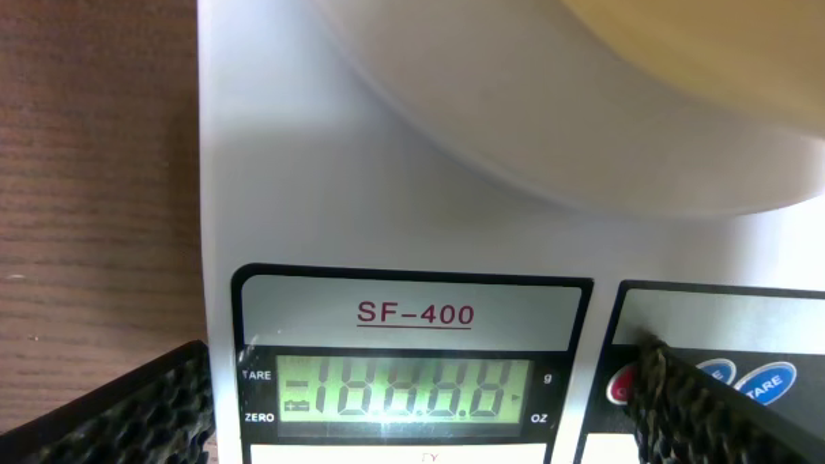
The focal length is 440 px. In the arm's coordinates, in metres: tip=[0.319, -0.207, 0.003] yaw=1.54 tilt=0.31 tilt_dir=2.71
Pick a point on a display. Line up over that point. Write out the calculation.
Display: pixel (338, 389)
Spot straight below the gripper: (429, 376)
Error right in the image: about -0.019 m
Error up in the image: about 0.000 m
Image right, in the arm's axes = (cos(yaw), sin(yaw)) = (cos(1.54), sin(1.54)) = (0.031, 1.000)
Image up, in the arm's axes = (-sin(yaw), cos(yaw)) = (-1.000, 0.031)
Move = error right * image right + error up * image up = -0.019 * (0.031, 1.000) + 0.000 * (-1.000, 0.031) = (-0.001, -0.019) m
Goal = tip + move = (0.319, -0.207) + (-0.001, -0.019) = (0.318, -0.226) m
Length of the move = sqrt((-0.001)^2 + (-0.019)^2) = 0.019 m
Lined up before moving (within 0.02 m)? 0.019 < 0.02, so yes
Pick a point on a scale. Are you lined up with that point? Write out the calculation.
Scale: pixel (432, 302)
Spot straight below the gripper: (429, 376)
Error right in the image: about -0.001 m
Error up in the image: about 0.020 m
Image right, in the arm's axes = (cos(yaw), sin(yaw)) = (cos(1.54), sin(1.54)) = (0.031, 1.000)
Image up, in the arm's axes = (-sin(yaw), cos(yaw)) = (-1.000, 0.031)
Move = error right * image right + error up * image up = -0.001 * (0.031, 1.000) + 0.020 * (-1.000, 0.031) = (-0.020, 0.000) m
Goal = tip + move = (0.319, -0.207) + (-0.020, 0.000) = (0.299, -0.207) m
Length of the move = sqrt((-0.020)^2 + 0.000^2) = 0.02000 m
Lined up (within 0.02 m)? 0.02000 >= 0.02, so no
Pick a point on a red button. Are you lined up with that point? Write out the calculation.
Red button: pixel (622, 380)
Spot straight below the gripper: (429, 376)
Error right in the image: about 0.041 m
Error up in the image: about -0.001 m
Image right, in the arm's axes = (cos(yaw), sin(yaw)) = (cos(1.54), sin(1.54)) = (0.031, 1.000)
Image up, in the arm's axes = (-sin(yaw), cos(yaw)) = (-1.000, 0.031)
Move = error right * image right + error up * image up = 0.041 * (0.031, 1.000) + (-0.001) * (-1.000, 0.031) = (0.002, 0.041) m
Goal = tip + move = (0.319, -0.207) + (0.002, 0.041) = (0.321, -0.166) m
Length of the move = sqrt(0.002^2 + 0.041^2) = 0.041 m
Lined up (within 0.02 m)? 0.041 >= 0.02, so no
